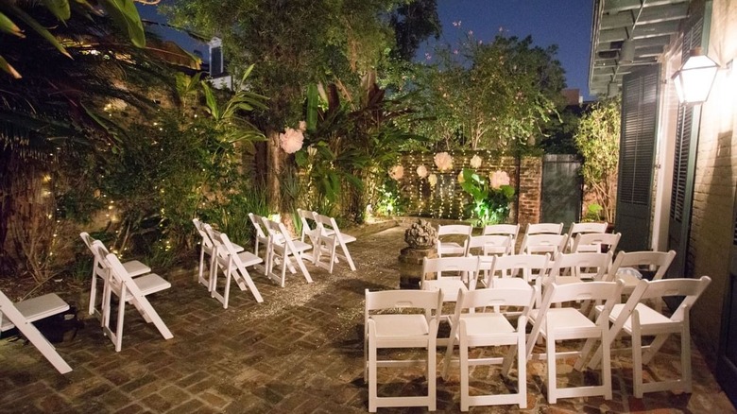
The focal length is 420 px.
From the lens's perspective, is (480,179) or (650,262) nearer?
(650,262)

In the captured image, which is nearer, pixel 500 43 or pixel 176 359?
pixel 176 359

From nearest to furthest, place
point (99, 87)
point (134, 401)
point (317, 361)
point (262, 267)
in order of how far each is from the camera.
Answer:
point (134, 401) < point (317, 361) < point (99, 87) < point (262, 267)

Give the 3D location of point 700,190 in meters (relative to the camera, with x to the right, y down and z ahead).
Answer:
(3.11, -0.15, 3.91)

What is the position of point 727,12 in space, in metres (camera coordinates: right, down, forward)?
(3.02, -1.64, 3.52)

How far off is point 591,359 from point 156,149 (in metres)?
4.98

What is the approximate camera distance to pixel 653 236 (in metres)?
5.72

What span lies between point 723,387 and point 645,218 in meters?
3.11

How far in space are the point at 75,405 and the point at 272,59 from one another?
5.34m

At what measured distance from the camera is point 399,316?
9.59ft

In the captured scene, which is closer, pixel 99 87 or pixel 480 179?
pixel 99 87

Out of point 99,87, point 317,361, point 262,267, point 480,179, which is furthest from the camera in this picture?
point 480,179

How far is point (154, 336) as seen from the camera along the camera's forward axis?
11.9ft

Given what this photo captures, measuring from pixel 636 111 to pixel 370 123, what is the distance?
454 centimetres

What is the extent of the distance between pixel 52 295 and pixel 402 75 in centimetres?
1144

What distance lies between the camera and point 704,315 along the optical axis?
354 centimetres

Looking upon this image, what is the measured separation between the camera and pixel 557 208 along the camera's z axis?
9641 mm

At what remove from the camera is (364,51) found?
8.70 meters

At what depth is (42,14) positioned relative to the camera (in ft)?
11.6

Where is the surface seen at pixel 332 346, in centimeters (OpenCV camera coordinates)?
(-30, 115, 345)

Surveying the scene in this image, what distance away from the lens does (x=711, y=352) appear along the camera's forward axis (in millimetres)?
3297

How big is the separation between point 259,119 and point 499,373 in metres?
5.38

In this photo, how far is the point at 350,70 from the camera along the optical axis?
9.17 meters
